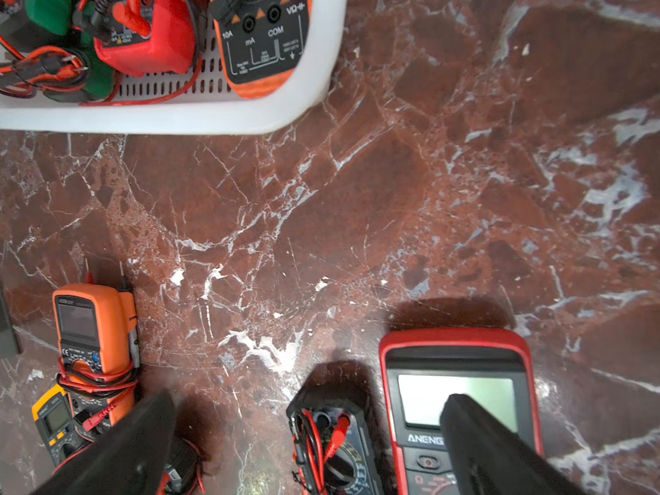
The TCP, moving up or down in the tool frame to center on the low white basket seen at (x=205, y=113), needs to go 7.8 cm up.
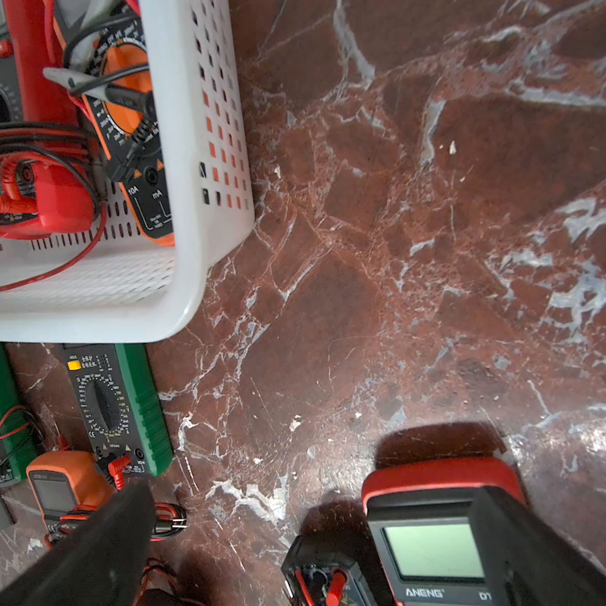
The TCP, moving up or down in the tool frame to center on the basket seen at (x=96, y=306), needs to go 1.3 cm up.
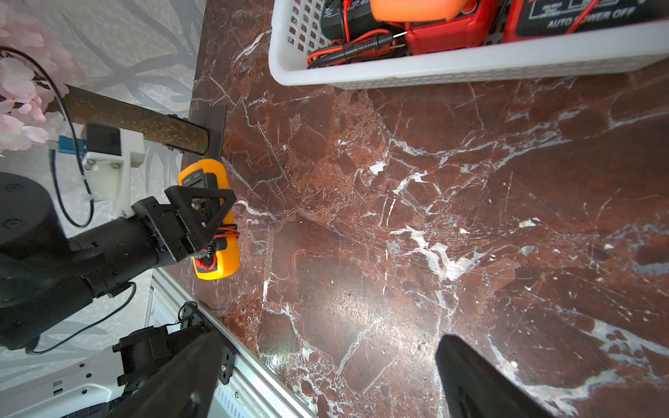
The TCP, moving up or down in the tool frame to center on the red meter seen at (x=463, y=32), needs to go 12.6 cm up.
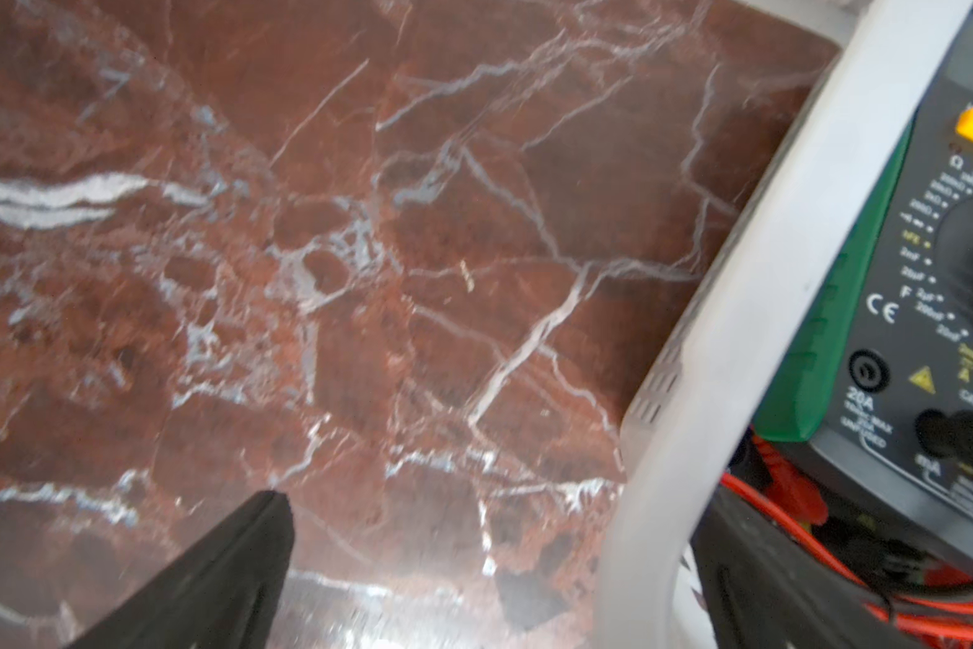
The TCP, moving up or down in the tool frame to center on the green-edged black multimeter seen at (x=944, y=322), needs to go 2.4 cm up.
